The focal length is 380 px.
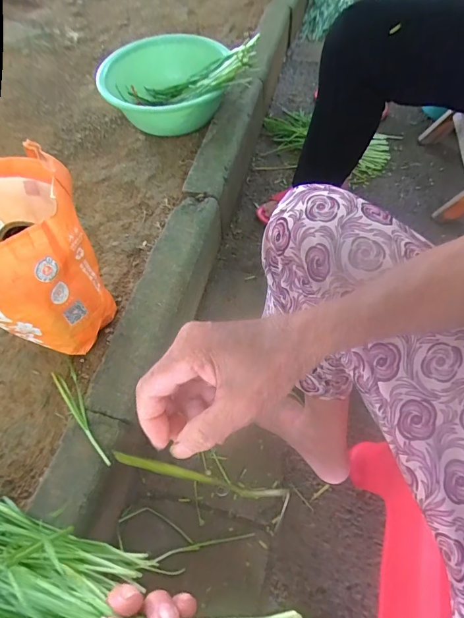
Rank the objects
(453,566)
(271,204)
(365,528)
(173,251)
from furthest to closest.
(271,204), (173,251), (365,528), (453,566)

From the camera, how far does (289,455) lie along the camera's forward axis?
67.9 centimetres

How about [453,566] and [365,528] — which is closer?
[453,566]

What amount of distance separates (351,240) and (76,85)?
4.147ft

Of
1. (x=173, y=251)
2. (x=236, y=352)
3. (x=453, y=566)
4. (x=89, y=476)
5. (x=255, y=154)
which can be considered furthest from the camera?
(x=255, y=154)

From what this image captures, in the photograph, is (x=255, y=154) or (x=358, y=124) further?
(x=255, y=154)

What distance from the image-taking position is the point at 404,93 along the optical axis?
2.308ft

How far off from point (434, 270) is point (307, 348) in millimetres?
114

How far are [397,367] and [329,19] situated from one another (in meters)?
2.453

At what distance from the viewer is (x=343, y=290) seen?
334 millimetres

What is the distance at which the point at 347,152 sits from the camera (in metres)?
0.926

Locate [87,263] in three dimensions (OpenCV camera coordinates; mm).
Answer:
(-234, -73, 612)

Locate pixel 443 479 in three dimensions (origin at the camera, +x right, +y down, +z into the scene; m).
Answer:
(0.163, 0.131, 0.292)

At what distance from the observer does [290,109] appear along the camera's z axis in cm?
140.2

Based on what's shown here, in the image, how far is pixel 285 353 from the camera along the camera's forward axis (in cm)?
23.8

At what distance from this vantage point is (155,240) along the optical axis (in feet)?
2.716

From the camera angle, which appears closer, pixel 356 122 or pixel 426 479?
pixel 426 479

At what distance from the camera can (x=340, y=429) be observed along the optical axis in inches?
21.75

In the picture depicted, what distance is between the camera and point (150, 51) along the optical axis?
106.6 cm

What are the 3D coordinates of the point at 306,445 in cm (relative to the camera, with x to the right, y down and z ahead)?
(11.9, 21.8, 60.3)

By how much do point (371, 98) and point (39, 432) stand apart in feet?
2.769

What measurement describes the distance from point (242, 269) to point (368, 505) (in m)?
0.555

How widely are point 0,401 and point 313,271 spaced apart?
1.924ft
